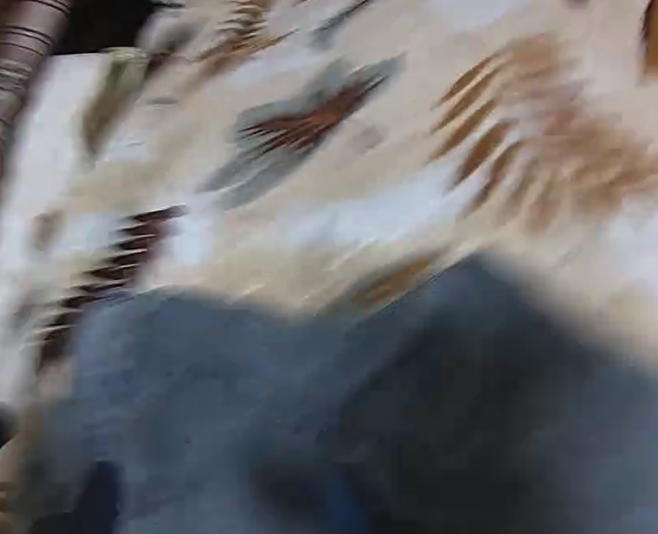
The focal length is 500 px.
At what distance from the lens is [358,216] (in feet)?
0.91

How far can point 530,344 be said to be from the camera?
17.4 centimetres

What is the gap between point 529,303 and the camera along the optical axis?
0.19 m

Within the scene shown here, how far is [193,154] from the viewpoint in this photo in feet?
1.35

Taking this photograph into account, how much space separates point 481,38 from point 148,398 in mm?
318

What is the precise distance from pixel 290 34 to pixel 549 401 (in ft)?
1.39

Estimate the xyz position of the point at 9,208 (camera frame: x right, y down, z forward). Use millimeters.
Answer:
(-373, -83, 497)

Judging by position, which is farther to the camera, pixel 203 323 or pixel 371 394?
pixel 203 323

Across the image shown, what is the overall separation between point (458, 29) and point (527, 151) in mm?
143

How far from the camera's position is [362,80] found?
352 millimetres

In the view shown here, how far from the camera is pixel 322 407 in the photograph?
7.36 inches

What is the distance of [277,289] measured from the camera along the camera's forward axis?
0.27 meters

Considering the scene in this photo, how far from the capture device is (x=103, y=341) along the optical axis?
0.819 ft

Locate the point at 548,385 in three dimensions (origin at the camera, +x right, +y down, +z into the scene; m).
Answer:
(0.081, 0.039, 0.162)

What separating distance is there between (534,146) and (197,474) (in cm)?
23.7

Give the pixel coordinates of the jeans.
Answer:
(371, 459)

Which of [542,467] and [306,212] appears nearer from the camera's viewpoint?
[542,467]

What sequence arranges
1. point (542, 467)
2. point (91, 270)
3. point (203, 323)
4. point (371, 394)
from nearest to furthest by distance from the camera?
point (542, 467)
point (371, 394)
point (203, 323)
point (91, 270)
